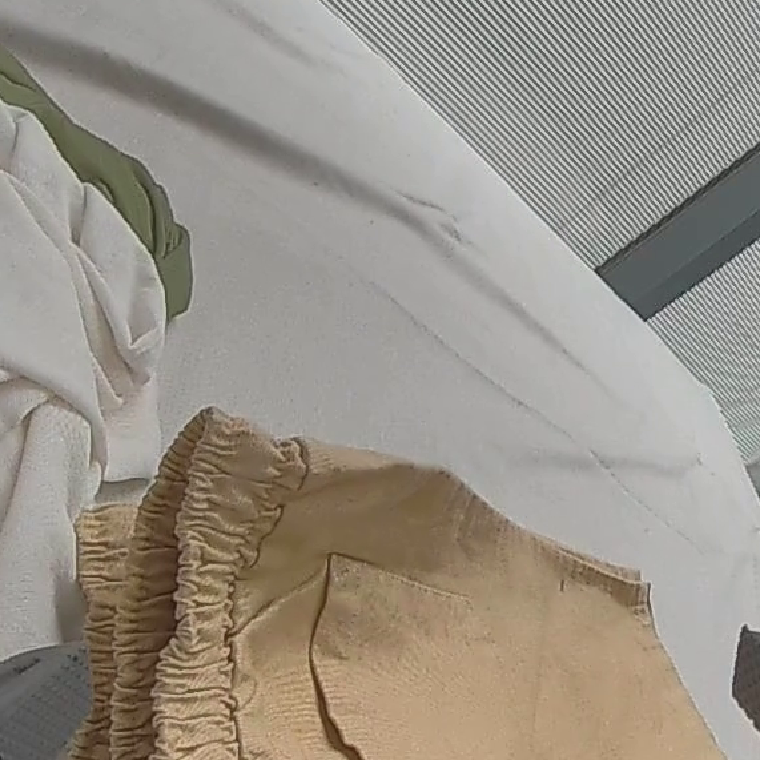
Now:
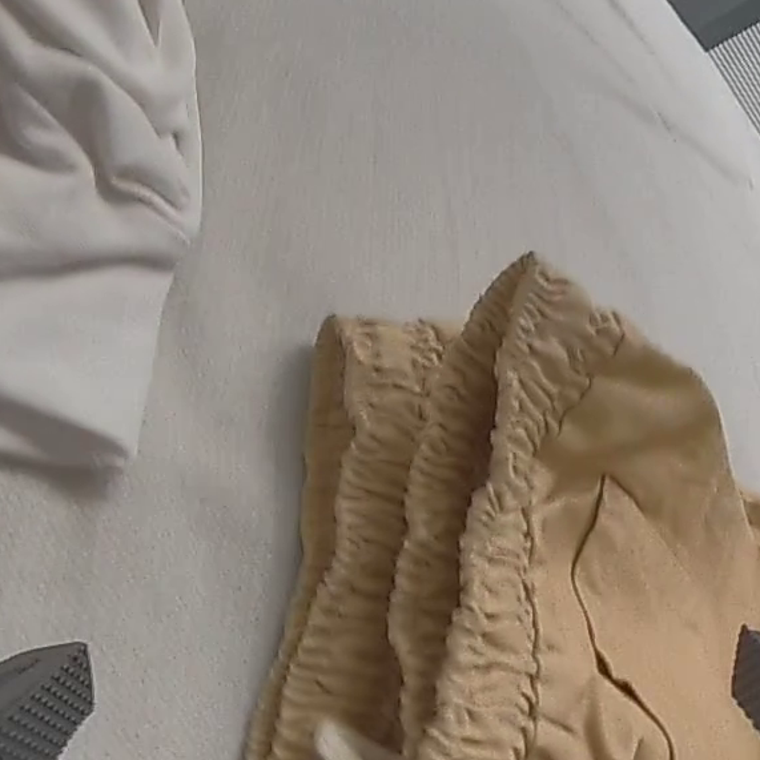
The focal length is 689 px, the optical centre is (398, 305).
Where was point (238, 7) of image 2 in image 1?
hidden
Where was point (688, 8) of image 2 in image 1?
[635, 269]
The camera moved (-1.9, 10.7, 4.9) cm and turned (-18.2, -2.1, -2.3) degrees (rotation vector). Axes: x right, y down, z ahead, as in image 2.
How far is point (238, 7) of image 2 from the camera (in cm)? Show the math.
Same point in image 1: hidden, so can't triangulate
Depth ≈ 21.3 cm
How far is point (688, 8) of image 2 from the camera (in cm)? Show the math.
Same point in image 1: (635, 269)
Lens distortion: too large to triangulate
Depth ≈ 129.8 cm
